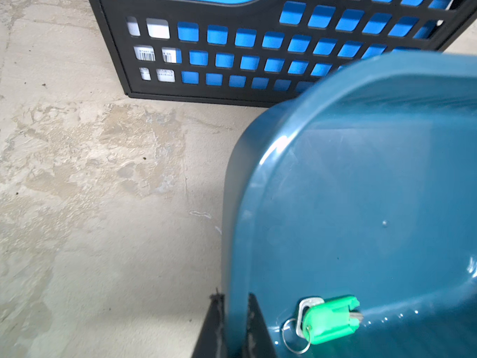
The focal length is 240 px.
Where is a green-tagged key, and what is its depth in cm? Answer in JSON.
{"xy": [332, 320], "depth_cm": 15.3}
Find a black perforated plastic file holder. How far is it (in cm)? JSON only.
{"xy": [348, 28], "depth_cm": 16.6}
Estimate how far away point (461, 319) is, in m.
0.165
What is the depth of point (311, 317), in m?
0.150
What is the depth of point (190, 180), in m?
0.196
